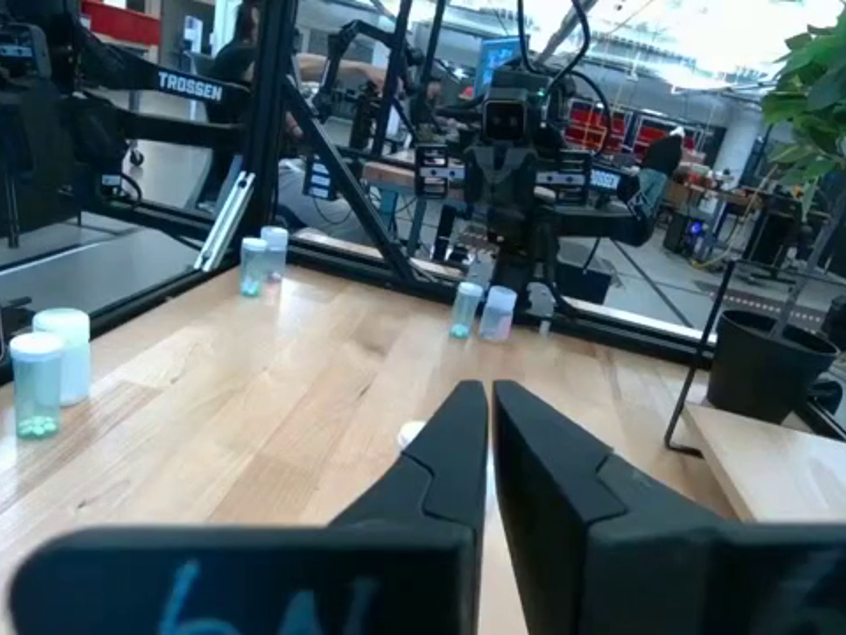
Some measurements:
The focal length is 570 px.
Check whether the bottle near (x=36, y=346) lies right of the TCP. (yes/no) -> No
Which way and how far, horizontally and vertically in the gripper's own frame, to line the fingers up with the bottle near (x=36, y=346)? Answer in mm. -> Move the gripper 252 millimetres left and 81 millimetres down.
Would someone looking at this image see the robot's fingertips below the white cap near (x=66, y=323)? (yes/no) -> Yes.
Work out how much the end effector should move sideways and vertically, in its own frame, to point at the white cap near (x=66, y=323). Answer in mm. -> It's 258 millimetres left and 82 millimetres down.
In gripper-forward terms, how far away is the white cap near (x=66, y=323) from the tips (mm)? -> Something like 253 millimetres.
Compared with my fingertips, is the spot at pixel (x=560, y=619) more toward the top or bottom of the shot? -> The spot at pixel (x=560, y=619) is closer to the bottom edge than the fingertips.
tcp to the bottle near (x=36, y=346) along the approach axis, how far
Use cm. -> It's 21.4 centimetres.
